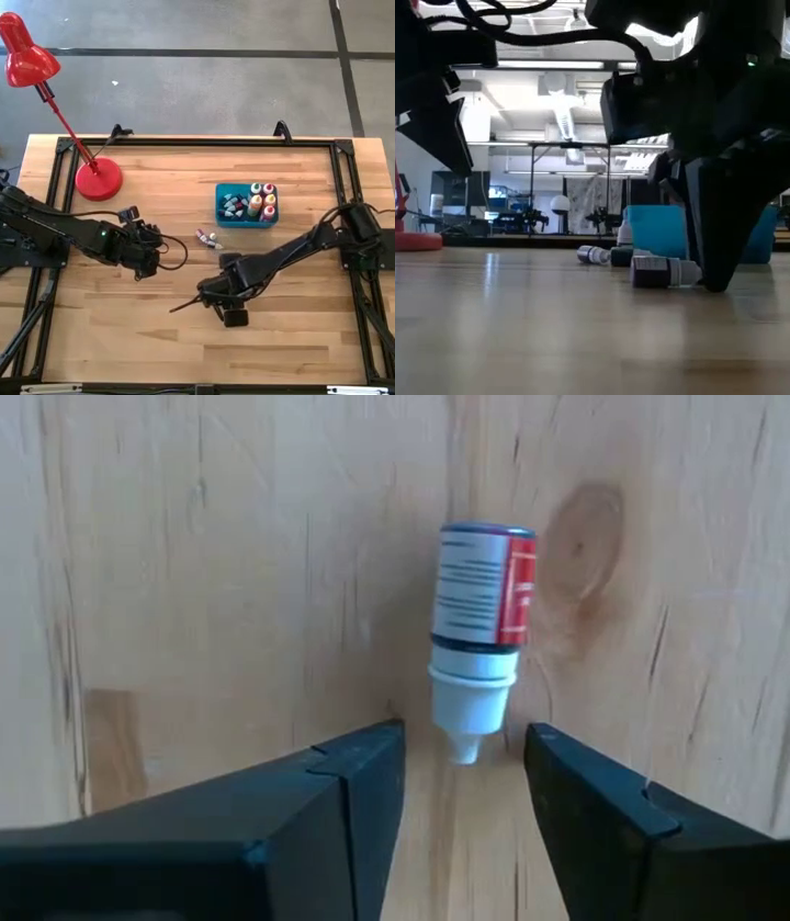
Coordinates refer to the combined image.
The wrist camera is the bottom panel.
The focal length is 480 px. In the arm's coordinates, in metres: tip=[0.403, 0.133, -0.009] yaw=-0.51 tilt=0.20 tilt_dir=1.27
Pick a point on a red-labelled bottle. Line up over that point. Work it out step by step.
Red-labelled bottle: pixel (480, 627)
Where the gripper would land: (473, 737)
Gap right in the picture ≈ 0.000 m
Gap up in the picture ≈ 0.027 m
Picture right, in the arm's axes = (cos(yaw), sin(yaw)) = (cos(-0.51), sin(-0.51)) = (0.873, -0.488)
Picture up, in the arm's axes = (-sin(yaw), cos(yaw)) = (0.488, 0.873)
Move = gap right * picture right + gap up * picture up = 0.000 * (0.873, -0.488) + 0.027 * (0.488, 0.873) = (0.013, 0.024) m
Target = tip + move = (0.403, 0.133) + (0.013, 0.024) = (0.416, 0.157) m
Distance to move = sqrt(0.013^2 + 0.024^2) = 0.027 m
Lined up already (within 0.02 m)? 0.027 >= 0.02, so no
